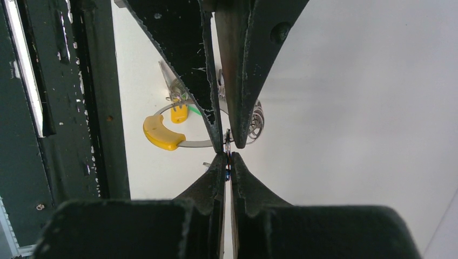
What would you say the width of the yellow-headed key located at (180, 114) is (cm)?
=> Probably around 2.3 centimeters.
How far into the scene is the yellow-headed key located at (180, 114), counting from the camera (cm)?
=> Somewhere near 31.9 centimeters.
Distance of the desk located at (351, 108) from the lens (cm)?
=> It's roughly 38.0 centimeters from the lens.
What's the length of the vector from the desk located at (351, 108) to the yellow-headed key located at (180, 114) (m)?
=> I get 0.275 meters.
